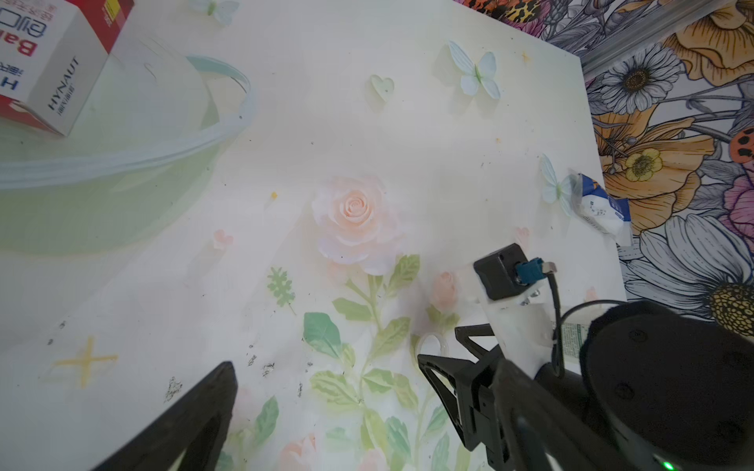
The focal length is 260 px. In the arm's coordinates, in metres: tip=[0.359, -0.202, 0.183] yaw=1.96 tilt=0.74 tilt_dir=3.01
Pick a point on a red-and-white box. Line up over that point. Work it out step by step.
Red-and-white box: at (59, 36)
Spot straight below the gripper: (293, 311)
Offset right in the image ≈ -0.166 m
Offset up in the image ≈ 0.183 m
Image right, in the arm's axes = (cos(yaw), sin(yaw)) = (cos(1.96), sin(1.96)) = (-0.379, 0.925)
Image up, in the arm's axes = (-sin(yaw), cos(yaw)) = (-0.925, -0.379)
Move = offset right × image right + offset up × image up = -0.166 × (-0.379, 0.925) + 0.183 × (-0.925, -0.379) = (-0.106, -0.223) m
Target = tip + move = (0.359, -0.202) + (-0.106, -0.223) = (0.253, -0.425) m
Length of the move = √((-0.106)² + (-0.223)²) = 0.247 m
Lined up to begin with (within 0.02 m)? 0.247 ≥ 0.02, so no
